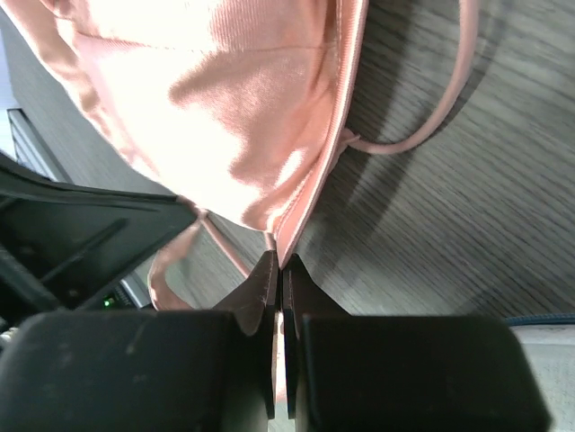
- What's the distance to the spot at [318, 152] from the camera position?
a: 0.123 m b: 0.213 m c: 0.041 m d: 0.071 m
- a
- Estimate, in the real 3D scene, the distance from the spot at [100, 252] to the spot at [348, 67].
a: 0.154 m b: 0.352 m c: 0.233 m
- a
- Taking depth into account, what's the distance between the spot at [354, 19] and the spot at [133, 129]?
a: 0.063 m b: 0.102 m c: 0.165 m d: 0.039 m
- b
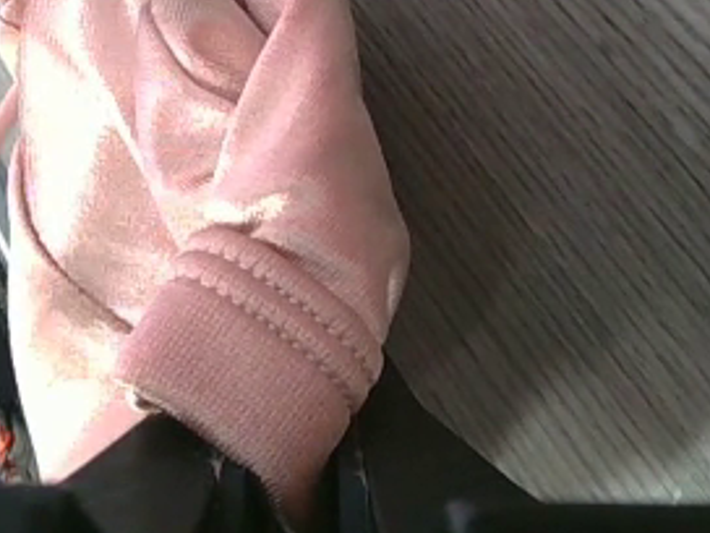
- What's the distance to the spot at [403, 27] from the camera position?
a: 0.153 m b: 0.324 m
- a
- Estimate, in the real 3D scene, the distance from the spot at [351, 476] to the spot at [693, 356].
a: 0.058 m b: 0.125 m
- a
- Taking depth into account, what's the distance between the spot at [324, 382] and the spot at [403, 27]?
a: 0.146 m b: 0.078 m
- b
